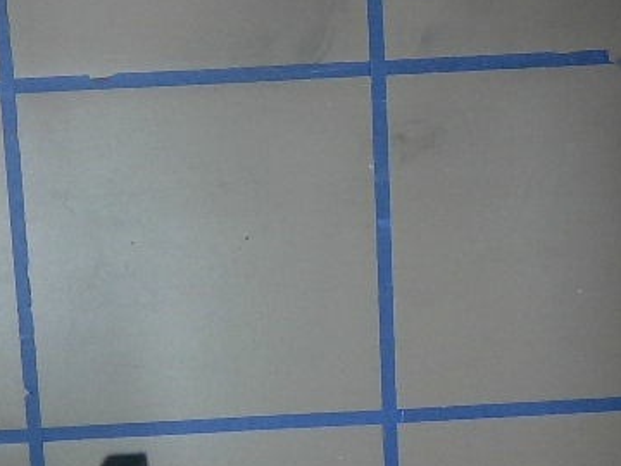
How far into the scene is the surface at column 209, row 256, counting from the camera?
~54.1 centimeters

The surface at column 585, row 225 is how far from the camera?
~53.4 centimeters

distance from camera to the surface at column 559, row 258?
~53.8 centimeters

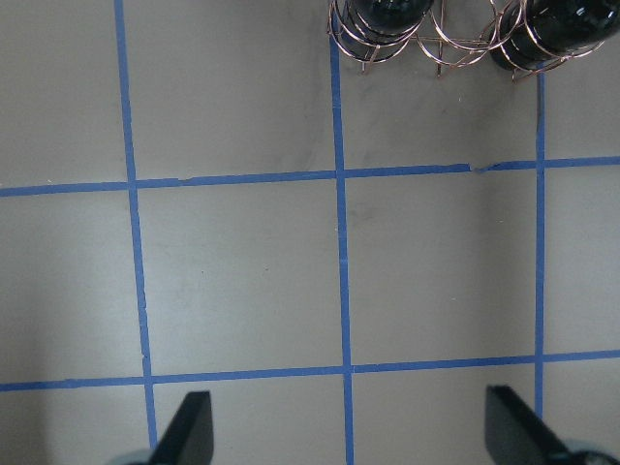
How far into the scene is the surface at column 281, row 408, counting from the camera?
~55.3 centimeters

The surface at column 440, row 50 is how far from the camera?
~50.8 centimeters

distance from camera to the surface at column 27, row 209?
~52.4 centimeters

